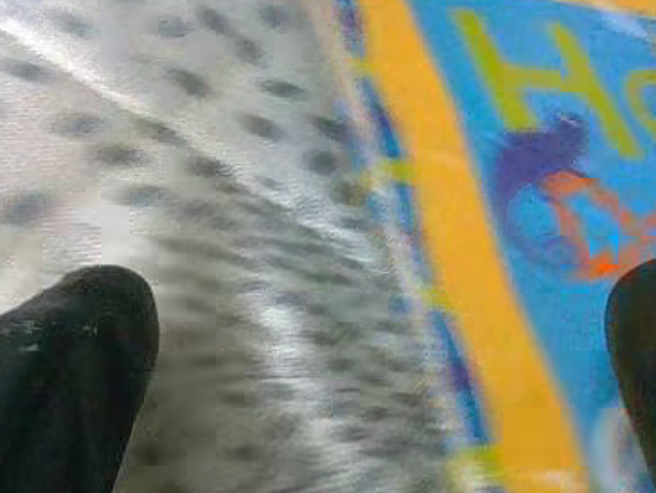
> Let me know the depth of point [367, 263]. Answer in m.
0.122 m
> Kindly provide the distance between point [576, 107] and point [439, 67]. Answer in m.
0.031 m
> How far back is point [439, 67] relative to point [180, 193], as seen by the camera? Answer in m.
0.030 m
